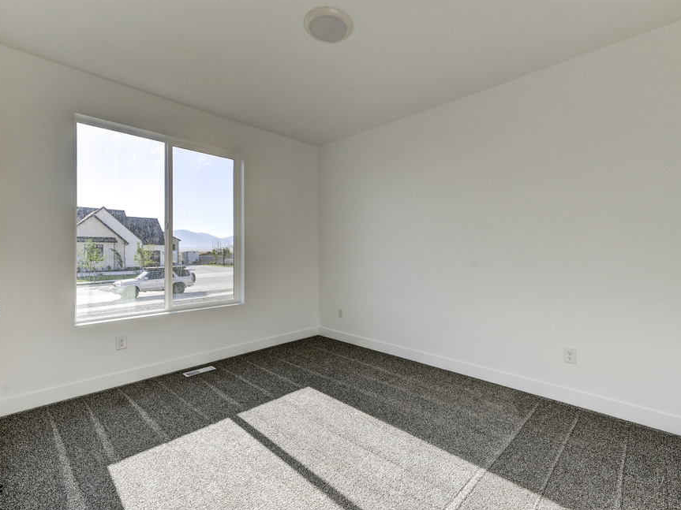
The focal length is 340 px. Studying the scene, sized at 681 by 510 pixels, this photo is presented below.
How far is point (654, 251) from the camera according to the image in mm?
2167

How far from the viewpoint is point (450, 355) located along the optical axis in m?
3.34

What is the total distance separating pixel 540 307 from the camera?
2.72 m

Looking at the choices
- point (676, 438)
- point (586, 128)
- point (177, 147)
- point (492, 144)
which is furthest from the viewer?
point (177, 147)

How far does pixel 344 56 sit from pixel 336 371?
2815 millimetres

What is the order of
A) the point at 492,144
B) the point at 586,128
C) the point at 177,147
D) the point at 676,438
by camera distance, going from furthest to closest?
the point at 177,147
the point at 492,144
the point at 586,128
the point at 676,438

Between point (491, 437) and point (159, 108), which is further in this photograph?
point (159, 108)

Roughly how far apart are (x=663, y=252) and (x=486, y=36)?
1906 mm

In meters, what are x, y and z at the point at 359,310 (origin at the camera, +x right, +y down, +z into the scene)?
(0.25, 0.70, 4.26)

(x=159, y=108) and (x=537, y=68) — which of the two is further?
(x=159, y=108)

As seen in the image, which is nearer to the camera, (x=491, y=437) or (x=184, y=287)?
(x=491, y=437)

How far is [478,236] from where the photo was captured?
10.2ft

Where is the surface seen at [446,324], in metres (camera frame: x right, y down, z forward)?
(1.08, 0.70, 3.37)

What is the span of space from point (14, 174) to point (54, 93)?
2.37ft

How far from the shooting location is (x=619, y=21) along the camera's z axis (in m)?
2.09

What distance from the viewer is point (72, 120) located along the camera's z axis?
289 cm

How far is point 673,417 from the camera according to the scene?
2.10m

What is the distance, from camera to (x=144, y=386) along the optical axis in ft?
10.1

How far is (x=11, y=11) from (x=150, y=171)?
136 cm

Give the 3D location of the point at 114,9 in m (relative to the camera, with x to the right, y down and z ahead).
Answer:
(-1.42, -1.55, 2.21)

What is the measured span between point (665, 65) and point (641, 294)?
1.54 metres

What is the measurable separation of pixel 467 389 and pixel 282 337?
7.70ft

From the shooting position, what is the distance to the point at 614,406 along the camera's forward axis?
7.66ft
